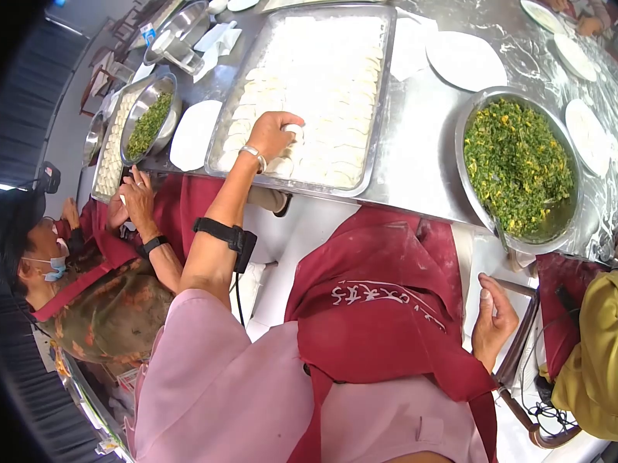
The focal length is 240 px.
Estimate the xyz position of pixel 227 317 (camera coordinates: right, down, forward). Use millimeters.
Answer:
(-91, 94, 240)

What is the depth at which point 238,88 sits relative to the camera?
460mm

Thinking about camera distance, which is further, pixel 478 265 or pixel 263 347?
pixel 478 265

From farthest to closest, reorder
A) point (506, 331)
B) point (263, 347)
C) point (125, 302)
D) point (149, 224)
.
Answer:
point (149, 224), point (125, 302), point (506, 331), point (263, 347)

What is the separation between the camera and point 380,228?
0.446 meters

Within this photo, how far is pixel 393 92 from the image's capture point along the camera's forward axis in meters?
0.383

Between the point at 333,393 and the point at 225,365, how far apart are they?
89 mm

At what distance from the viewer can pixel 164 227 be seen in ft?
1.921

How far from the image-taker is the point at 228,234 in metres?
0.309

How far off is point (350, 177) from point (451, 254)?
0.263 metres

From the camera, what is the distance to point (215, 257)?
0.290 meters

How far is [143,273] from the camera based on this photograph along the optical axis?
436 mm

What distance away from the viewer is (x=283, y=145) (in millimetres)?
365

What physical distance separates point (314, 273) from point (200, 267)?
0.737ft

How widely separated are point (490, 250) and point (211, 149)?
110.1 cm

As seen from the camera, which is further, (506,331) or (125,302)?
(125,302)

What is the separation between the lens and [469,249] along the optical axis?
427mm

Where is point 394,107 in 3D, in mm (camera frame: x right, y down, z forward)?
(156, -236, 387)

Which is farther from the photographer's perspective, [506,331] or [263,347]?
[506,331]

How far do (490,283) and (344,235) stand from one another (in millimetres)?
282

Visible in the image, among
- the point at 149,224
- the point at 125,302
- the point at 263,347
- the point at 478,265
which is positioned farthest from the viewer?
the point at 478,265

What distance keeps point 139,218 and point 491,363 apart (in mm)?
735

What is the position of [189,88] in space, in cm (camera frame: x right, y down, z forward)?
(-36.4, -41.8, 54.7)
